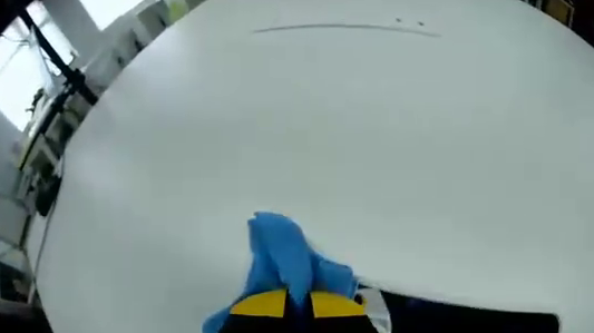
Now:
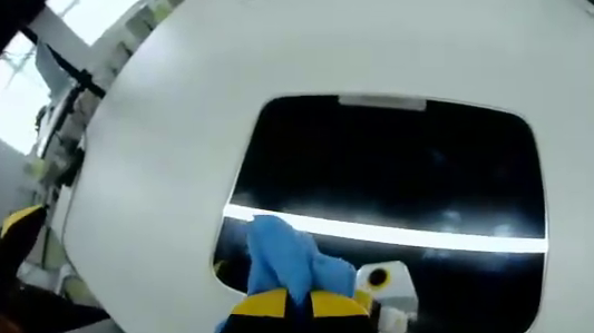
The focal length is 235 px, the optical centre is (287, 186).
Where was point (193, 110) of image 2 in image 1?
[172, 213]
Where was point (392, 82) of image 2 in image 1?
[446, 268]
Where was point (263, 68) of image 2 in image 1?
[272, 180]
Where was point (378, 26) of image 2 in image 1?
[441, 140]
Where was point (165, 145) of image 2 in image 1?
[138, 250]
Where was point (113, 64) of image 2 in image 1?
[120, 53]
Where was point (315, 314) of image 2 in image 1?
on the gripper
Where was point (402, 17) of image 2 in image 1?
[471, 126]
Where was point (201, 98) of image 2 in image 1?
[183, 196]
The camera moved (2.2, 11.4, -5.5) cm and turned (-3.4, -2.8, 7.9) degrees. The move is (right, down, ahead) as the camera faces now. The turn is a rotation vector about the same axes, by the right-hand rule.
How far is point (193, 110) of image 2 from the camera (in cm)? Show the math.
In image 1: (172, 213)
Lens distortion: too large to triangulate
Depth by eye ~ 24.8 cm
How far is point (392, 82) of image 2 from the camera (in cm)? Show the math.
In image 1: (446, 268)
Lens distortion: too large to triangulate
Depth by eye ~ 16.5 cm
